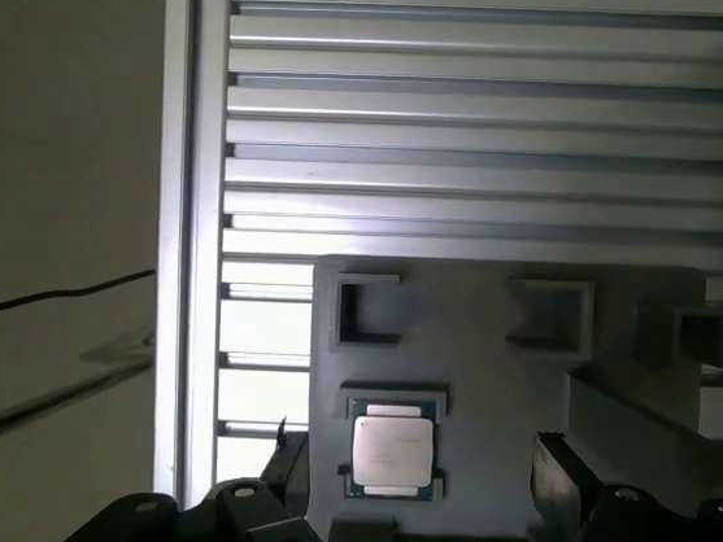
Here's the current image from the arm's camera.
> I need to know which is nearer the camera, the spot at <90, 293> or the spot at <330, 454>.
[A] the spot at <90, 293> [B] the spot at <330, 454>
[B]
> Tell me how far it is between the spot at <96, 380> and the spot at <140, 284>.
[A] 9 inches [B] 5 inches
[A]
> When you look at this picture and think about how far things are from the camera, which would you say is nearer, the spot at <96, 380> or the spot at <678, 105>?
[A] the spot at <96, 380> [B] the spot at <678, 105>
[B]
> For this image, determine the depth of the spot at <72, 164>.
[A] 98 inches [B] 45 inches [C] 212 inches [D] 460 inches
[B]
